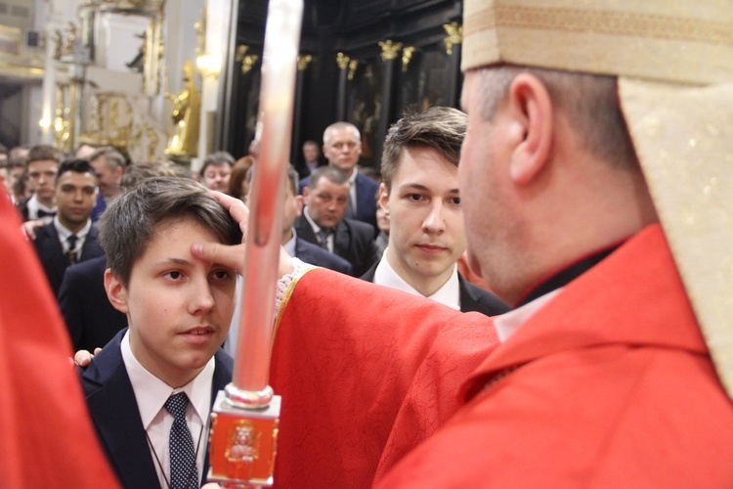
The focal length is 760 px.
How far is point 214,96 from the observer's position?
13773 mm

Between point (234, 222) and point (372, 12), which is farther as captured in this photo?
point (372, 12)

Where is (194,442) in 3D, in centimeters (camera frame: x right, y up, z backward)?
(-41, -47, -182)

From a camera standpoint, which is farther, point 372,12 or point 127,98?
point 127,98

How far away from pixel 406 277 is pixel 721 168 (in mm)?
1710

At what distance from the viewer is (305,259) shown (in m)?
3.94

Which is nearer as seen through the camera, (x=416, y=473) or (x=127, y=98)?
(x=416, y=473)

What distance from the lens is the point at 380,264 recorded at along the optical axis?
274 centimetres

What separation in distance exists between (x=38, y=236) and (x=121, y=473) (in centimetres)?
320

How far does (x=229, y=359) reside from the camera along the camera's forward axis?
6.63ft

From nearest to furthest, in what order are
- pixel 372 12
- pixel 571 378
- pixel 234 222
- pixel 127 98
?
pixel 571 378 < pixel 234 222 < pixel 372 12 < pixel 127 98

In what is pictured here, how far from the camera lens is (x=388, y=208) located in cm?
279

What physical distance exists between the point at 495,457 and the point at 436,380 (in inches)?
25.6

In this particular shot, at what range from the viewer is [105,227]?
2.03m

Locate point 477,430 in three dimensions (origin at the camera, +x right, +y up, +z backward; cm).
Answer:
(14, -23, -93)

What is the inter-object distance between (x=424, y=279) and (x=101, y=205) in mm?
4502

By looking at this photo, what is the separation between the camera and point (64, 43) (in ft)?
70.2

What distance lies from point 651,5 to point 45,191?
6.09 m

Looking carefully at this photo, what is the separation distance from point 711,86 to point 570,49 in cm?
19

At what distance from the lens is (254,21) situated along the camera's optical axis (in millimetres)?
12922

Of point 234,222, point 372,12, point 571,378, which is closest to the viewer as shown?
point 571,378

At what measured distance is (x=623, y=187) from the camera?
1016 mm

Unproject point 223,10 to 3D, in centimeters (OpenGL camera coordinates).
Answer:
(-250, 409, -1336)
